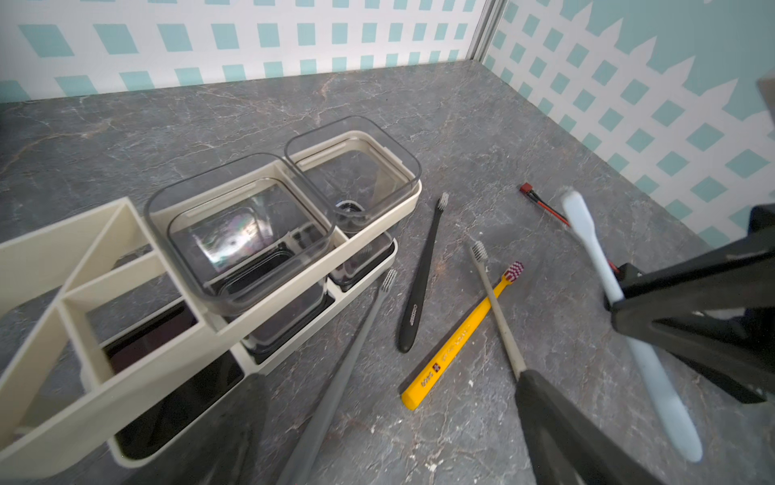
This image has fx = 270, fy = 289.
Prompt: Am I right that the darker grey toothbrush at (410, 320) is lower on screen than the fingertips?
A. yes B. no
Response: B

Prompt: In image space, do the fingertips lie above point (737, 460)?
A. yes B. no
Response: A

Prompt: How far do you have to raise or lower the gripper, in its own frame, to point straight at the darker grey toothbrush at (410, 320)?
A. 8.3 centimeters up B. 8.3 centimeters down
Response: B

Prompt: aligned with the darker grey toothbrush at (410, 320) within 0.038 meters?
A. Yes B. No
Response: B

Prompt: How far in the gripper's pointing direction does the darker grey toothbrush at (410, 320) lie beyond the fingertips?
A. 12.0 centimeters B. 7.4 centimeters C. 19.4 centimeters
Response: A

